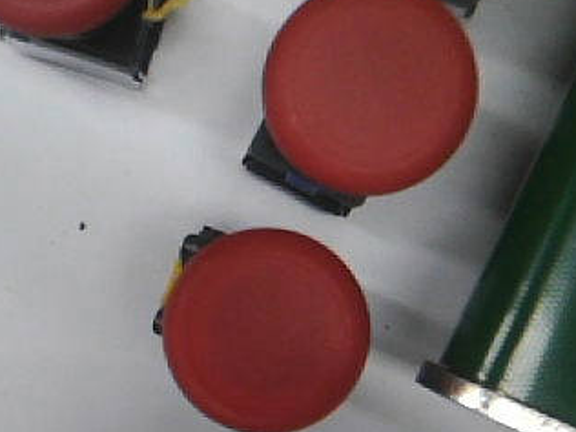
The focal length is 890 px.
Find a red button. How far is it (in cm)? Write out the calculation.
Position in the image: (268, 325)
Endpoints: (163, 331), (369, 331)
Span in pixels = 369 − 163 = 206 px
Real span ≈ 3.8 cm
Distance = focal length × real span ÷ span in pixels = 890 × 3.8 ÷ 206 = 16.4 cm
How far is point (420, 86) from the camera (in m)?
0.158
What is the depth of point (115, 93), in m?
0.233
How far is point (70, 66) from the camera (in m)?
0.229
